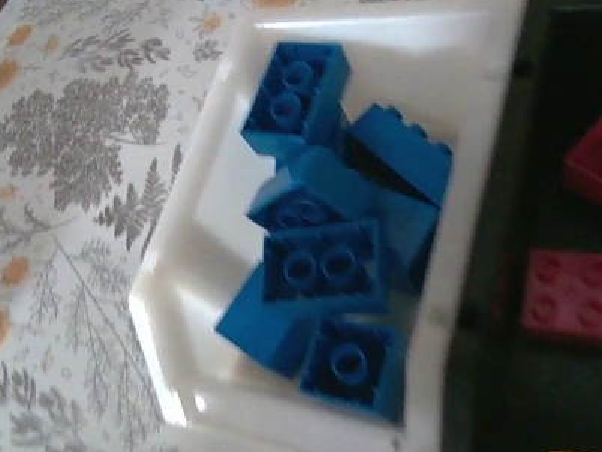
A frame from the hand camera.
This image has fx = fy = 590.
How much deeper does the white tray @ <201, 355> sit in the image than point <487, 400>? Tell me briefly.
Answer: The white tray @ <201, 355> is 6.1 centimeters farther back.
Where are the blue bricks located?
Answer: In the white tray
how far away is point <53, 312> from the white tray @ <201, 355>
Tell me briefly.
Answer: Around 13.6 centimeters.
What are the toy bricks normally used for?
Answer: They are normally used for building structures and models by joining them together.
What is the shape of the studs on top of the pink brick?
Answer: Round
From where this photo was taken, how far away is point <309, 86>? Tell me briefly.
Answer: 25.1 centimeters, roughly.
What distance is point <223, 336> from the camera at? Tell me briefly.
Answer: That's 25.4 centimeters.
